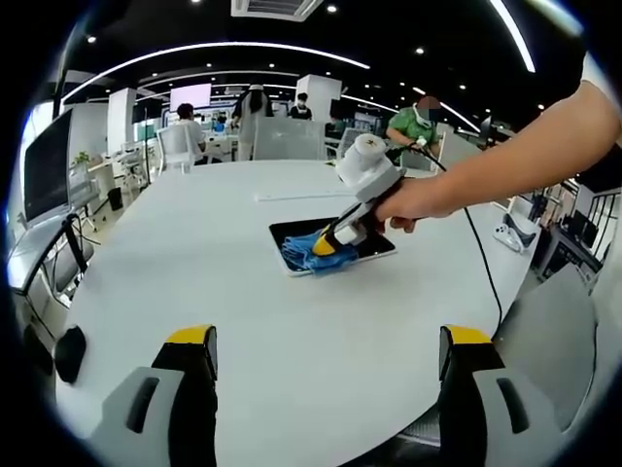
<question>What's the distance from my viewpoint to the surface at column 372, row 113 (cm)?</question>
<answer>559 cm</answer>
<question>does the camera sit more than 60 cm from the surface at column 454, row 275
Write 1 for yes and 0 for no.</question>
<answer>0</answer>
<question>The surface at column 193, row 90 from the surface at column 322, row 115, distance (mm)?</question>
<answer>4140 mm</answer>
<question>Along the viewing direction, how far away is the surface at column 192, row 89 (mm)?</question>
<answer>1923 mm</answer>
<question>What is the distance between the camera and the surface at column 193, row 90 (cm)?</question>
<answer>195 cm</answer>
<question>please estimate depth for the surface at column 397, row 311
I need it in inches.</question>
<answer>11 in</answer>
